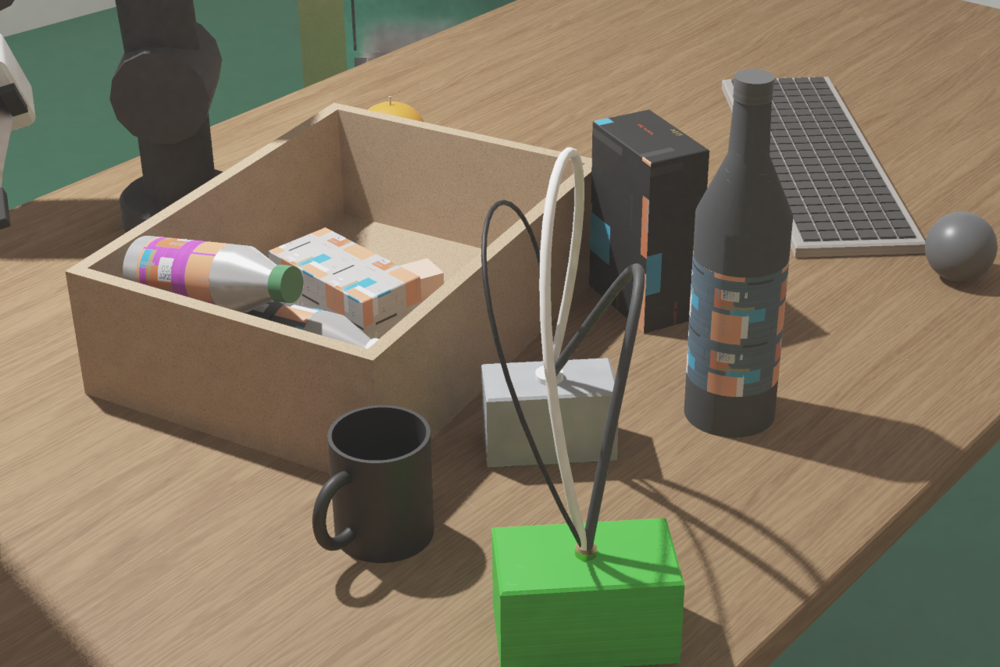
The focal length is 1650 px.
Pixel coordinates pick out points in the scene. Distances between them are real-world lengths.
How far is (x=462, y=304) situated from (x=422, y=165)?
0.317 m

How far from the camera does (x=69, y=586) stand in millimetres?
1199

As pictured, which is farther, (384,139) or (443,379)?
(384,139)

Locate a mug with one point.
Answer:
[377, 491]

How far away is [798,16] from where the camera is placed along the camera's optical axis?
7.257 ft

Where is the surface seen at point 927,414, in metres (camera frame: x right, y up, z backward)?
(0.359, -0.068, -1.384)

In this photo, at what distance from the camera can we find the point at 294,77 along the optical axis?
4394 mm

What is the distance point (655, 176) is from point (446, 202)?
11.14 inches

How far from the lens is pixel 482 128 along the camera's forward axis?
190.1 cm

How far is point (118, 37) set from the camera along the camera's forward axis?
466.6 centimetres

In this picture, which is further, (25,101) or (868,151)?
(868,151)

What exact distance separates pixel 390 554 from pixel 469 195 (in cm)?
50.1

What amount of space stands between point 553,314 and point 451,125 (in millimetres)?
460

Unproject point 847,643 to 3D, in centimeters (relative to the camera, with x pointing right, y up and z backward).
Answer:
(51.7, -46.1, -245.7)

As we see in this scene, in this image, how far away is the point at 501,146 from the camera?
5.154 feet

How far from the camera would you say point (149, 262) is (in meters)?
1.366

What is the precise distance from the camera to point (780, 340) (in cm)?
133.6

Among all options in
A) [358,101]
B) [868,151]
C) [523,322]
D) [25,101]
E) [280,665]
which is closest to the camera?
[25,101]

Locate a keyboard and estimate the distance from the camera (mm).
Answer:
(832,176), 1742 mm
